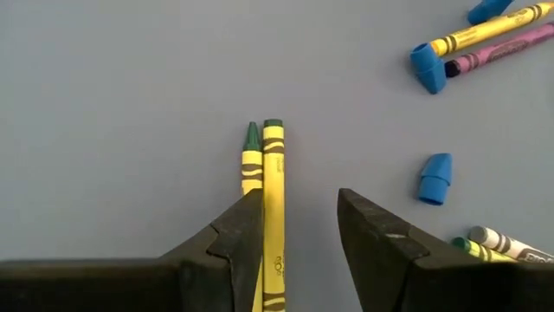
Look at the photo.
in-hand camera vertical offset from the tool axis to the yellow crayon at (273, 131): up: 23 mm
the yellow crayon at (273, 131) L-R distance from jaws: left: 11 mm
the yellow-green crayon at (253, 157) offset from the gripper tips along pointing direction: 14 mm
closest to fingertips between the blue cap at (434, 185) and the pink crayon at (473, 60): the blue cap
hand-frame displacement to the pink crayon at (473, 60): right: 88 mm, up: 51 mm and forward: 51 mm
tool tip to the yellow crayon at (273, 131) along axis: 19 mm
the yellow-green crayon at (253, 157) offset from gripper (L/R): left: 20 mm
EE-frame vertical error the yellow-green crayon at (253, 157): up: 13 mm
